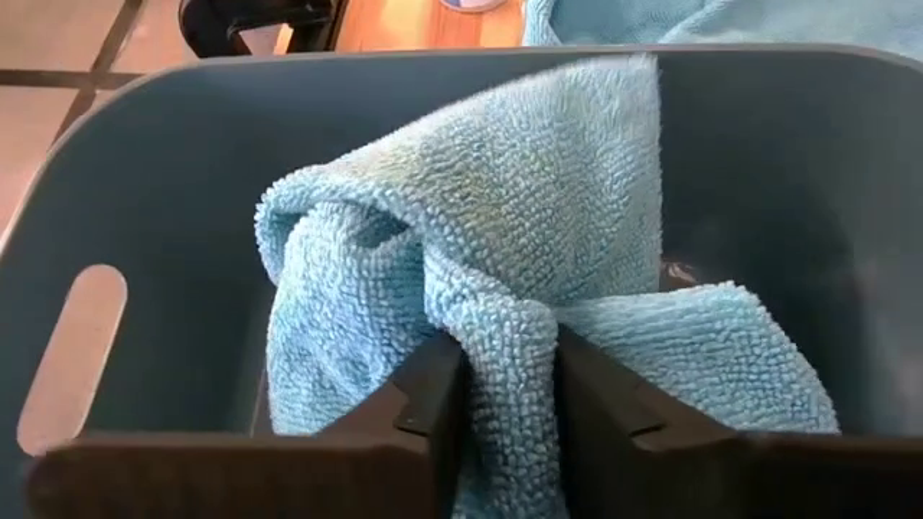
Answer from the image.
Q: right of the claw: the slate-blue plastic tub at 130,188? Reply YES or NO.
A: NO.
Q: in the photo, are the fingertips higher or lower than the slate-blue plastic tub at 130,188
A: Lower.
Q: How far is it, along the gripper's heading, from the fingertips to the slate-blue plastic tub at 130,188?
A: 0.068 metres.
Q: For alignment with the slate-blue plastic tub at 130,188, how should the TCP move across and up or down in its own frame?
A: 0.130 metres to the left / 0.024 metres up.
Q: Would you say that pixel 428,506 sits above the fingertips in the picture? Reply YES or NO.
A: NO.
